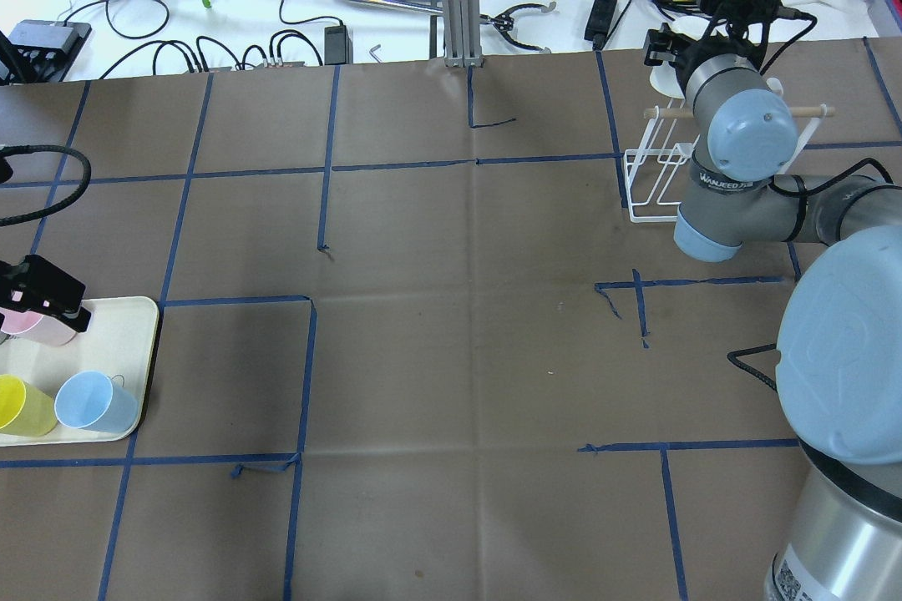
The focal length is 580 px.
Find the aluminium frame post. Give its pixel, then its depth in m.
(461, 17), 0.970 m
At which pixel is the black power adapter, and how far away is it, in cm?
(338, 46), 120.5 cm
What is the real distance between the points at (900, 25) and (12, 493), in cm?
170.6
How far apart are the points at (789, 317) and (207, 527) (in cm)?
73.6
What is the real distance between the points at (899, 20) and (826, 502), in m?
1.231
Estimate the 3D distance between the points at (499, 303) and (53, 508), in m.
0.670
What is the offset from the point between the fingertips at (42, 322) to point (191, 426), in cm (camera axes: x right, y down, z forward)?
2.7, 15.7, 25.6
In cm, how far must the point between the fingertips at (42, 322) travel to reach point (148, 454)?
30.8
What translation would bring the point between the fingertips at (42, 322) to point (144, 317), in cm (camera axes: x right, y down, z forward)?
-7.9, 0.5, 32.9
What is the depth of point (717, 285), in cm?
86.6
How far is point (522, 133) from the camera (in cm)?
99.9
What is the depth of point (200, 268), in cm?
93.2
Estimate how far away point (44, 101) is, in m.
1.097
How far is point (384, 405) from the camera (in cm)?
82.0
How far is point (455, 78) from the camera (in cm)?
105.1
